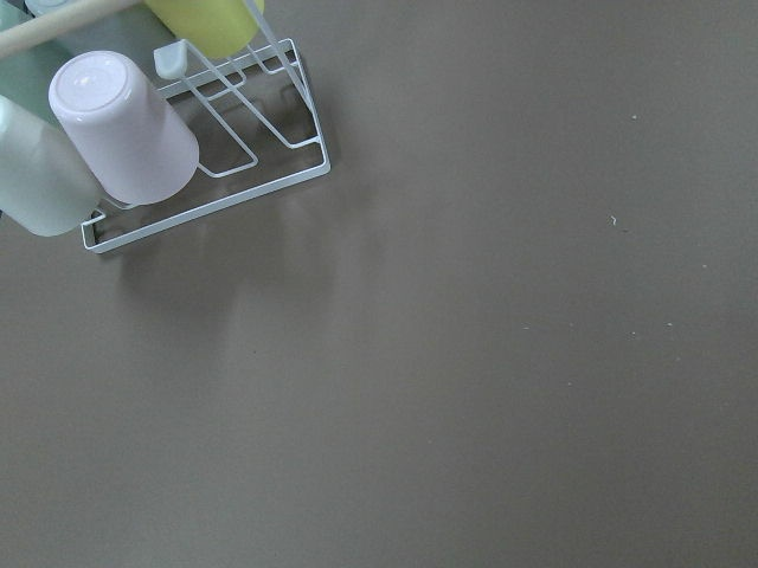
Query: How much jaw opening does the cup @ (127, 133) require (centimetres)? Round it. Format: JSON
Result: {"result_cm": 6}
Query: What's the depth to the cup @ (127, 133) (centimetres)? Round it. Format: JSON
Result: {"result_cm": 34}
